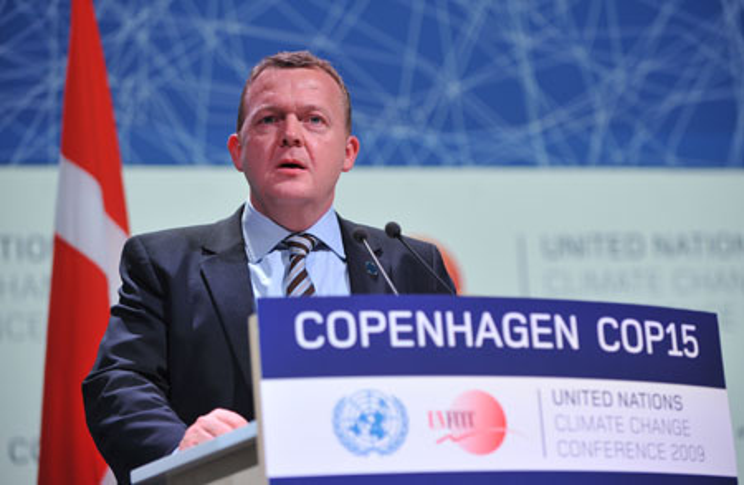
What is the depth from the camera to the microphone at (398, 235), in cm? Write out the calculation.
Opposite edges: (387, 222), (458, 287)
Actual size across the view ~ 21.8 cm
Apparent size = sqrt((458 - 387)**2 + (287 - 222)**2) = 96 px
Focal length ~ 2190 px
Distance = focal length * actual size / apparent size = 2190 * 21.8 / 96 = 497.3 cm
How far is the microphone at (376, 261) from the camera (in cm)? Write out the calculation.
Opposite edges: (356, 229), (399, 294)
Actual size across the view ~ 17.6 cm
Apparent size = sqrt((399 - 356)**2 + (294 - 229)**2) = 78 px
Distance = focal length * actual size / apparent size = 2190 * 17.6 / 78 = 494.2 cm
